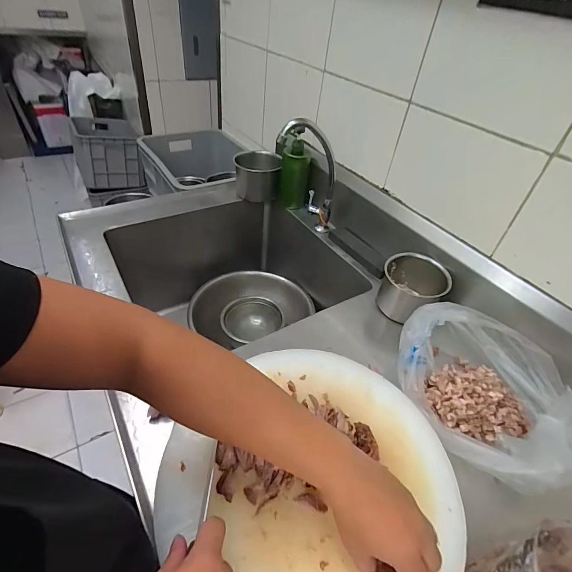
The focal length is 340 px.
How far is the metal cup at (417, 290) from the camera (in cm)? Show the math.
Edge pixels: (379, 288), (451, 288)
True span ~ 16.0 cm
Span in pixels = 451 - 379 = 72 px
Depth = focal length * true span / span in pixels = 340 * 16.0 / 72 = 75.6 cm
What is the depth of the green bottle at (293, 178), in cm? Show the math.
Edge pixels: (296, 138), (292, 210)
True span ~ 22.3 cm
Span in pixels = sqrt((296 - 292)**2 + (210 - 138)**2) = 72 px
Depth = focal length * true span / span in pixels = 340 * 22.3 / 72 = 105.3 cm
